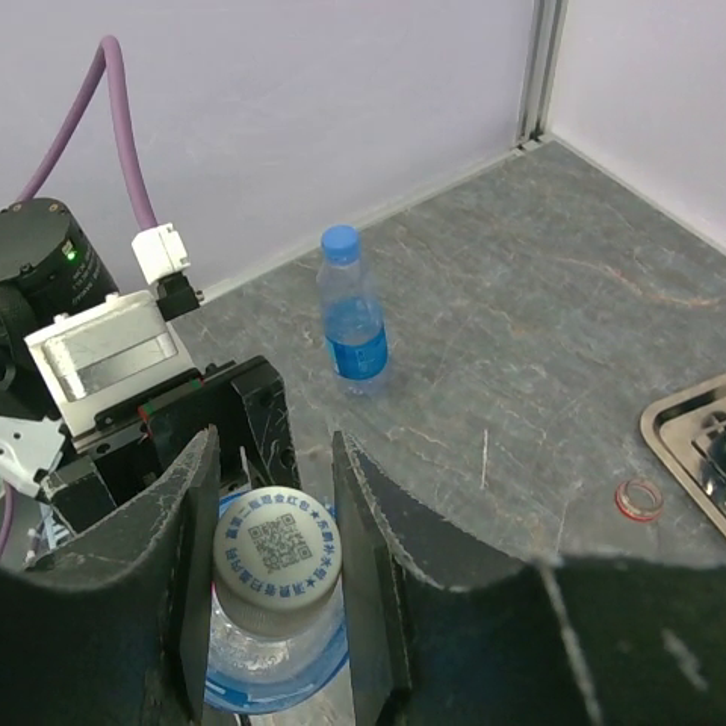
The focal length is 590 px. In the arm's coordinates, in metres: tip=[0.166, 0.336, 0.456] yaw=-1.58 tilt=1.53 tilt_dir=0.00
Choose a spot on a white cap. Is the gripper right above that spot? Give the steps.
White cap: pixel (279, 548)
Going straight down, the gripper lands at: (380, 709)
Error right in the picture ≈ 0.003 m
Error up in the picture ≈ -0.032 m (as if seen from straight overhead; perspective puts the point's pixel above the landing spot)
Picture right, in the arm's axes = (cos(yaw), sin(yaw)) = (cos(-1.58), sin(-1.58)) = (-0.009, -1.000)
Picture up, in the arm's axes = (-sin(yaw), cos(yaw)) = (1.000, -0.009)
Move = error right * picture right + error up * picture up = 0.003 * (-0.009, -1.000) + (-0.032) * (1.000, -0.009) = (-0.032, -0.003) m
New position = tip + move = (0.166, 0.336) + (-0.032, -0.003) = (0.134, 0.333) m
Distance to move = sqrt((-0.032)^2 + (-0.003)^2) = 0.032 m
Lined up (within 0.02 m)? 0.032 >= 0.02, so no
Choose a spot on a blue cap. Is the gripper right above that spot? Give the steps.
Blue cap: pixel (339, 242)
Going straight down, the gripper lands at: (380, 709)
Error right in the picture ≈ 0.010 m (as if seen from straight overhead; perspective puts the point's pixel left of the landing spot)
Error up in the picture ≈ 0.318 m
Picture right, in the arm's axes = (cos(yaw), sin(yaw)) = (cos(-1.58), sin(-1.58)) = (-0.009, -1.000)
Picture up, in the arm's axes = (-sin(yaw), cos(yaw)) = (1.000, -0.009)
Move = error right * picture right + error up * picture up = 0.010 * (-0.009, -1.000) + 0.318 * (1.000, -0.009) = (0.318, -0.013) m
New position = tip + move = (0.166, 0.336) + (0.318, -0.013) = (0.484, 0.323) m
Distance to move = sqrt(0.318^2 + (-0.013)^2) = 0.318 m
Lined up (within 0.02 m)? 0.318 >= 0.02, so no
